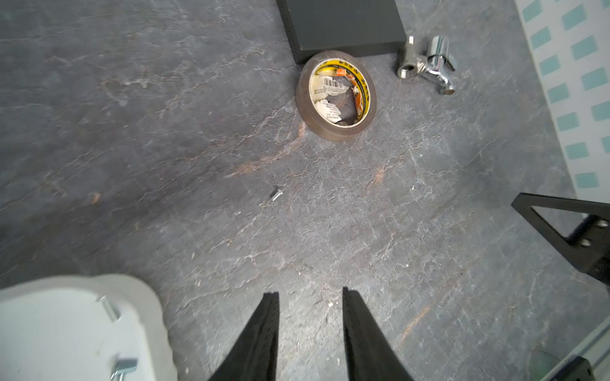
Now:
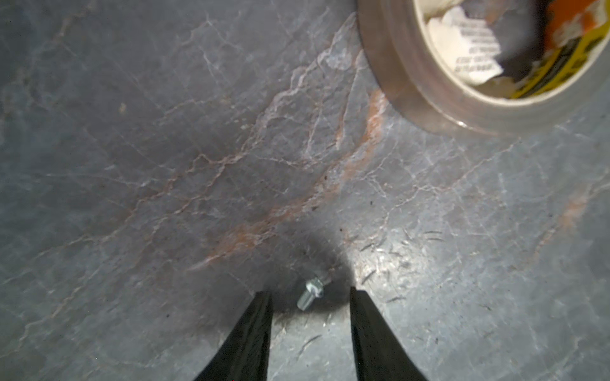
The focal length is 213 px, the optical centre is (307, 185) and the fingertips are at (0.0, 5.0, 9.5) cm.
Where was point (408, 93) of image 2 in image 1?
[312, 123]
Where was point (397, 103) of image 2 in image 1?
[309, 126]
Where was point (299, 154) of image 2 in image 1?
[273, 138]
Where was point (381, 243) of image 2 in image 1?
[304, 177]
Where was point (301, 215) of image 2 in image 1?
[272, 161]
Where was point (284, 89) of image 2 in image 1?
[269, 115]
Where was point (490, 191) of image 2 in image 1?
[346, 162]
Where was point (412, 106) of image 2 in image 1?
[314, 127]
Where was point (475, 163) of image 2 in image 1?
[339, 151]
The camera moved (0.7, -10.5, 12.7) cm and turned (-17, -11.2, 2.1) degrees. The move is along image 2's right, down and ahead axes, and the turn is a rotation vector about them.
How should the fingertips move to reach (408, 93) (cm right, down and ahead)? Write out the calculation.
Match in image 1: (312, 123)
Lens distortion: small
Corrected for the turn = (312, 123) rotated by (17, 11.2, -2.1) degrees = (355, 41)
Shift in x = 355 - 408 = -53 px
Pixels from centre = 355 - 307 = 48 px
Depth = (focal length * move right - pixels from centre * move ahead) / shift = (213 * 0.7 - 48 * 12.7) / (-53) = (149.1 - 609.6) / (-53) = -460.5 / (-53) = 8.7 cm
Right of the camera: about 4.1 cm
Down from the camera: about -3.5 cm
Offset = (right, down, depth) - fingertips = (4.1, -3.5, 8.7) - (0.0, 5.0, 9.5) = (4.1, -8.5, -0.8) cm
Is that point where the fingertips would close? no
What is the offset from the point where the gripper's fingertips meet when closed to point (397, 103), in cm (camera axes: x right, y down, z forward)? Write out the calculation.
Match in image 1: (309, 126)
Lens distortion: small
Corrected for the turn = (309, 126) rotated by (17, 11.2, -2.1) degrees = (351, 46)
Shift in y = 46 - 103 = -57 px
Pixels from centre = 46 - 185 = -139 px
Depth = (focal length * move down - pixels from centre * move ahead) / shift = (213 * (-10.5) - (-139) * 12.7) / (-57) = (-2236.5 - (-1765.3)) / (-57) = -471.2 / (-57) = 8.3 cm
Right of the camera: about 3.5 cm
Down from the camera: about -3.0 cm
Offset = (right, down, depth) - fingertips = (3.5, -3.0, 8.3) - (0.0, 5.0, 9.5) = (3.5, -8.0, -1.2) cm
Is that point where the fingertips would close? no
